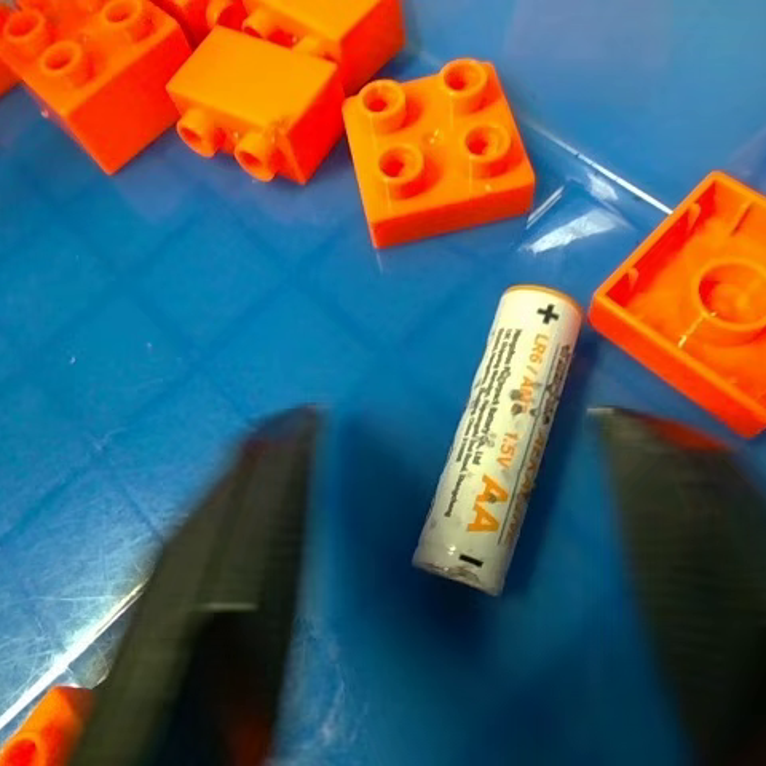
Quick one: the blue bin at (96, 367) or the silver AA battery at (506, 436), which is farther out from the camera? The blue bin, by depth.
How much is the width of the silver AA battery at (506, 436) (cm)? Just about 1.4cm.
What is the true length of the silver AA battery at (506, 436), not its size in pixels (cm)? Approximately 5.1cm.
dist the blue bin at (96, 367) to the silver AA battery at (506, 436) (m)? My estimate is 0.083m.
